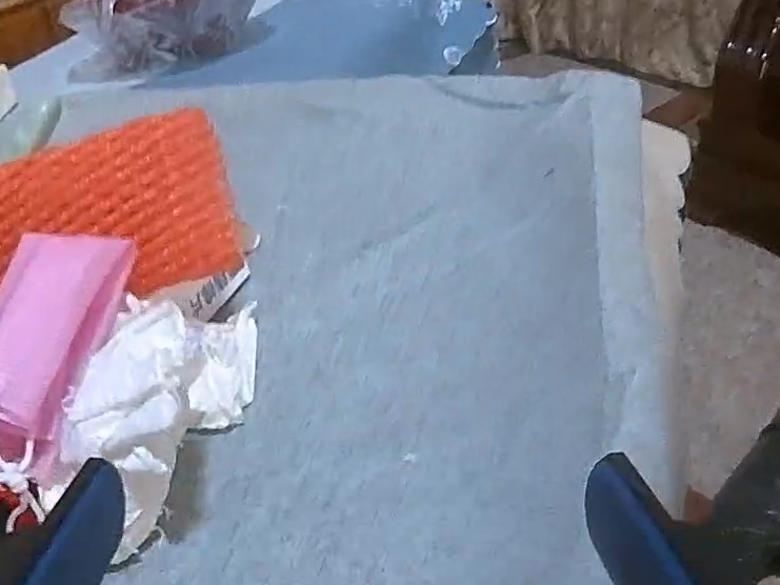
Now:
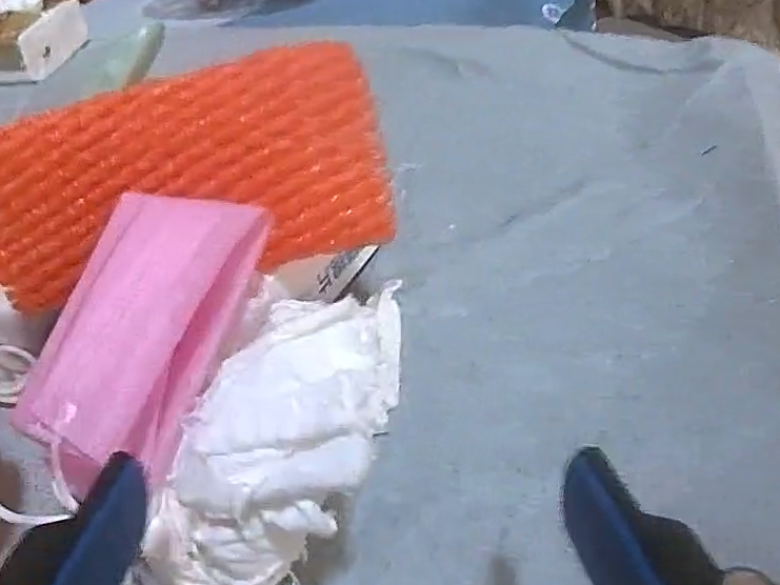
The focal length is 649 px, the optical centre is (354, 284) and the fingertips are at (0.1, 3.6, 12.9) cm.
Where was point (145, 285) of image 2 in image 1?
[41, 308]
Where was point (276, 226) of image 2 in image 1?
[144, 257]
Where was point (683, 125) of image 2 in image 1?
[529, 153]
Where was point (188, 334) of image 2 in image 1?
[74, 345]
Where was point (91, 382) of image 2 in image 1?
out of view
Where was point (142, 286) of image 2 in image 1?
[38, 309]
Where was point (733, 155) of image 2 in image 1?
[567, 175]
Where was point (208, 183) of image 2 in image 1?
[94, 227]
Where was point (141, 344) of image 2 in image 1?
[38, 355]
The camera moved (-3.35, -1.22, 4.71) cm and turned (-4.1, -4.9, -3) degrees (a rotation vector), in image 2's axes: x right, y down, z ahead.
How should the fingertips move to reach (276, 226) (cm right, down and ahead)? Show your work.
Same point in image 1: (144, 257)
Lens distortion: too large to triangulate
Estimated depth ≈ 19.6 cm
Right of the camera = (x − centre x) × depth / focal length = (276 − 354) × 19.6 / 649 = -2.4 cm
Down from the camera = (y − centre y) × depth / focal length = (226 − 284) × 19.6 / 649 = -1.8 cm
Offset = (right, down, depth) − fingertips = (-2.4, -1.8, 19.6) − (0.1, 3.6, 12.9) = (-2.5, -5.4, 6.7) cm
Would closing now pinch that exact spot? no
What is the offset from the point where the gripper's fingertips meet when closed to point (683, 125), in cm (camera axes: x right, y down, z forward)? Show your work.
Same point in image 1: (529, 153)
Lens distortion: too large to triangulate
Estimated depth ≈ 29.4 cm
Right of the camera ≈ 16.8 cm
Down from the camera ≈ -8.1 cm
Offset = (right, down, depth) − fingertips = (16.8, -8.1, 29.4) − (0.1, 3.6, 12.9) = (16.7, -11.7, 16.5) cm
Would closing now pinch that exact spot? no
